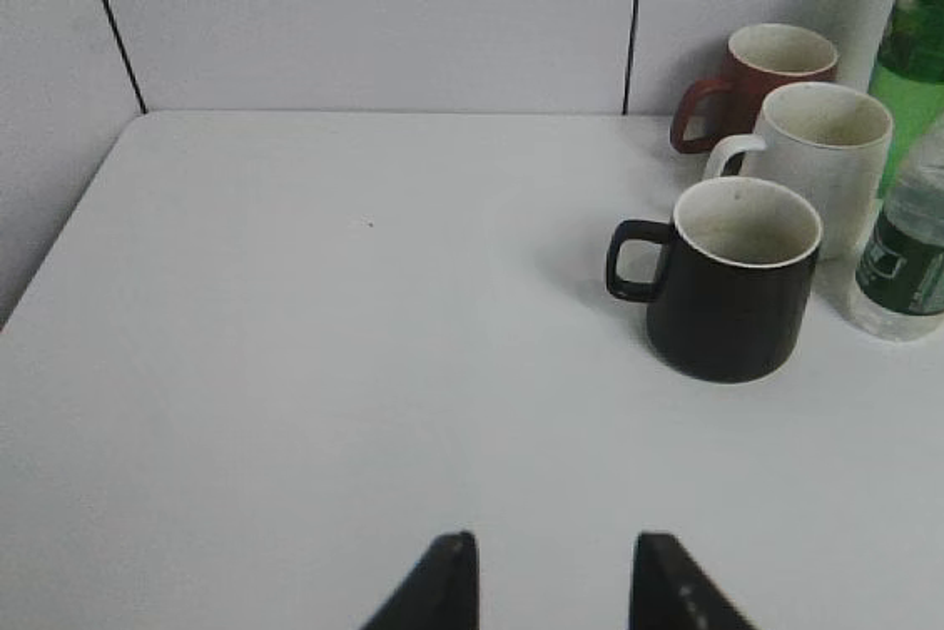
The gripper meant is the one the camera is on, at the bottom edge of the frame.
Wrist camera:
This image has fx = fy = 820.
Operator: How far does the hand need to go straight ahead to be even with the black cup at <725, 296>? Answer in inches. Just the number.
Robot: 12.9
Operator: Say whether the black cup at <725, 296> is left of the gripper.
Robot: no
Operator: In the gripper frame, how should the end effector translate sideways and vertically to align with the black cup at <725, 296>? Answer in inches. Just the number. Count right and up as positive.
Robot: 3.8, -1.7
